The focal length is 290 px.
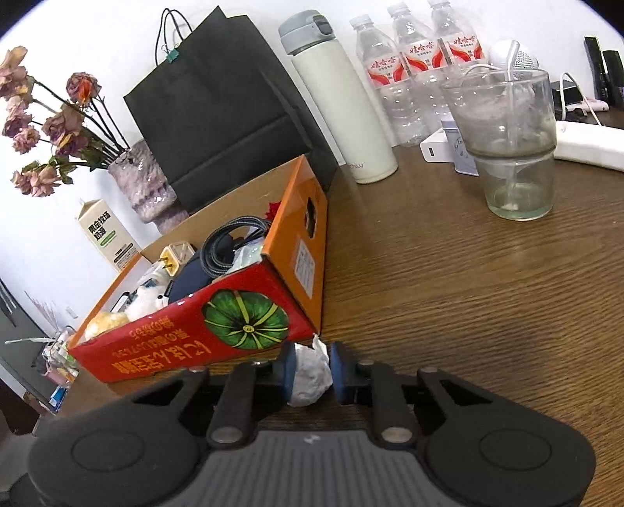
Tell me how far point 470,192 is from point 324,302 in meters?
0.170

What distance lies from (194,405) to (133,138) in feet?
2.005

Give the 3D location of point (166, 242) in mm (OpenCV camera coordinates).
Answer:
(-232, -60, 416)

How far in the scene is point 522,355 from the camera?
112mm

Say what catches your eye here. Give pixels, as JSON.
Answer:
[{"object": "glass cup", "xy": [511, 144]}]

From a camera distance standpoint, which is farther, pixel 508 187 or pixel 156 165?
pixel 156 165

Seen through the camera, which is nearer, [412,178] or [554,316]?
[554,316]

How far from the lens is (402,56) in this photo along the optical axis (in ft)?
0.995

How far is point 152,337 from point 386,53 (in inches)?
17.51

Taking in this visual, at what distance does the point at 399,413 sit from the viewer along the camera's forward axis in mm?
64

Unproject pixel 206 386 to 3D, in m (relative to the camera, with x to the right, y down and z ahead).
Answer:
(-0.034, 0.033, 0.083)

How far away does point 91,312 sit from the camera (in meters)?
0.315

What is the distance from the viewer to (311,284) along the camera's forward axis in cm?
20.4

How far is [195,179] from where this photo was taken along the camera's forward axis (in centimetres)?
43.3

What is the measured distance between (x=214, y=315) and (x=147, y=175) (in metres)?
0.417

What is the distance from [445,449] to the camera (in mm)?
48

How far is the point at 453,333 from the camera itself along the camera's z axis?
0.473ft

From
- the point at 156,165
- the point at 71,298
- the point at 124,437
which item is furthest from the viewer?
the point at 71,298
